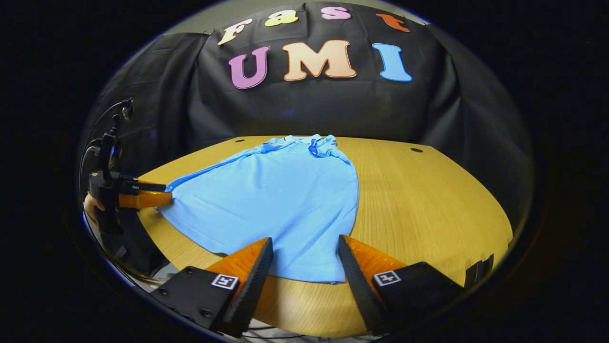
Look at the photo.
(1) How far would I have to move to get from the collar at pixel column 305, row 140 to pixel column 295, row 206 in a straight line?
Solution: 43.4 centimetres.
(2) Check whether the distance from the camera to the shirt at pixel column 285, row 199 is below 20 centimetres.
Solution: No.
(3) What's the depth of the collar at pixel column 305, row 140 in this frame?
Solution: 61.4 centimetres.
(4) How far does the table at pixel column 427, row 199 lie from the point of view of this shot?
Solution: 21.4 centimetres.
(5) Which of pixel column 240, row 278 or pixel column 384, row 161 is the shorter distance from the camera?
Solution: Pixel column 240, row 278.
